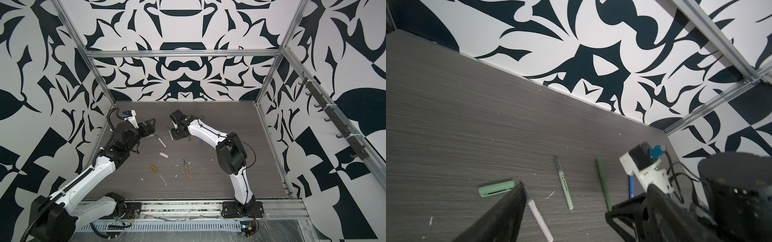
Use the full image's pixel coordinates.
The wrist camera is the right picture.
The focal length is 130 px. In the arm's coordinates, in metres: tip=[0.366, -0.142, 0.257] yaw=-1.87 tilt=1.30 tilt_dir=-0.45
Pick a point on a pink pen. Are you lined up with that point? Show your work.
Pink pen: pixel (536, 213)
Spot straight below the gripper: (516, 237)
Gap right in the picture ≈ 0.025 m
Gap up in the picture ≈ 0.033 m
Picture right, in the arm's axes = (cos(yaw), sin(yaw)) = (cos(-1.87), sin(-1.87)) = (-0.295, -0.956)
Picture up, in the arm's axes = (-sin(yaw), cos(yaw)) = (0.956, -0.295)
Move = gap right * picture right + gap up * picture up = 0.025 * (-0.295, -0.956) + 0.033 * (0.956, -0.295) = (0.024, -0.034) m
Goal = tip + move = (0.366, -0.142) + (0.024, -0.034) = (0.390, -0.176) m
Distance to move = sqrt(0.024^2 + (-0.034)^2) = 0.042 m
Lined up (within 0.02 m)? 0.042 >= 0.02, so no
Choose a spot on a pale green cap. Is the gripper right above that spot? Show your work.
Pale green cap: pixel (496, 188)
Spot straight below the gripper: (516, 237)
Gap right in the picture ≈ -0.058 m
Gap up in the picture ≈ 0.064 m
Picture right, in the arm's axes = (cos(yaw), sin(yaw)) = (cos(-1.87), sin(-1.87)) = (-0.295, -0.956)
Picture up, in the arm's axes = (-sin(yaw), cos(yaw)) = (0.956, -0.295)
Move = gap right * picture right + gap up * picture up = -0.058 * (-0.295, -0.956) + 0.064 * (0.956, -0.295) = (0.078, 0.037) m
Goal = tip + move = (0.366, -0.142) + (0.078, 0.037) = (0.444, -0.105) m
Distance to move = sqrt(0.078^2 + 0.037^2) = 0.086 m
Lined up (within 0.02 m)? 0.086 >= 0.02, so no
